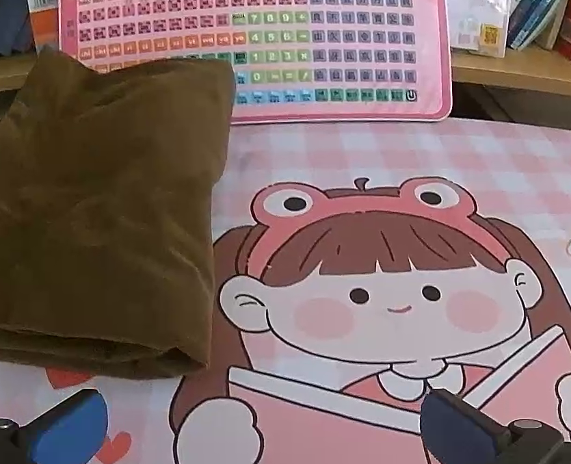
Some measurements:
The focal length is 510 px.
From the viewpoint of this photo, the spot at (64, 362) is 20.3 cm away.
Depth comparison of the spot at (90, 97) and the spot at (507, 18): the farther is the spot at (507, 18).
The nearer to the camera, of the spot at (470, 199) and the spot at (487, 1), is the spot at (470, 199).
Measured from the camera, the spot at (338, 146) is 35.9 cm away.
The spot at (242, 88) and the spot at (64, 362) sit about 24.7 cm from each other.
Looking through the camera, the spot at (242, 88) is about 37.6 cm away.
